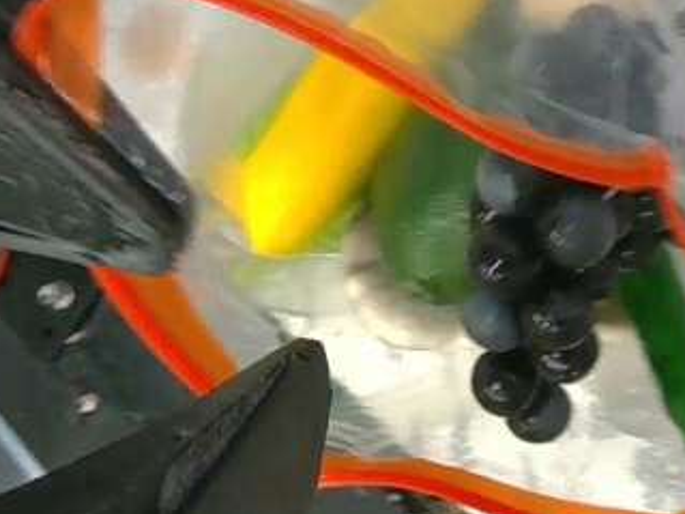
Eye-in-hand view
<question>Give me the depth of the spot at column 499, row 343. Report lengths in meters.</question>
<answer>Somewhere near 0.230 meters.</answer>
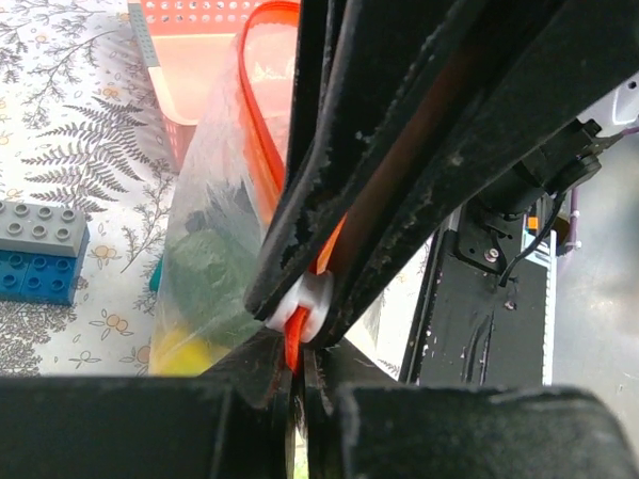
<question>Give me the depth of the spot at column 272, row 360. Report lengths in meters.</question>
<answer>Somewhere near 0.090 meters.</answer>
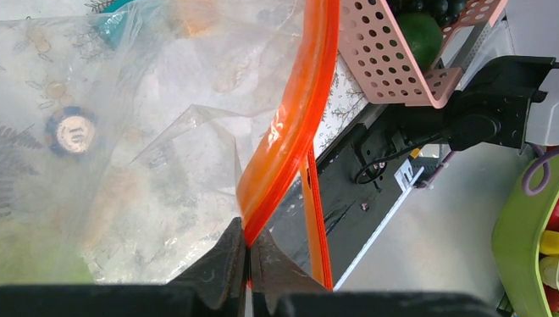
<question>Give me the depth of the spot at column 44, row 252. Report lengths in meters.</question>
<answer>Somewhere near 0.243 meters.</answer>
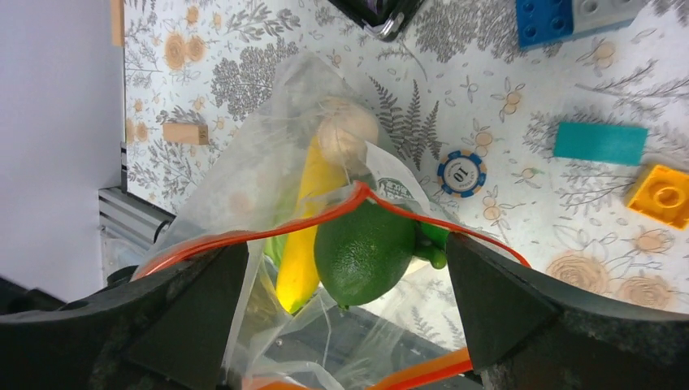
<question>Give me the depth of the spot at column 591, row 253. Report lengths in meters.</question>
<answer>Somewhere near 0.257 meters.</answer>
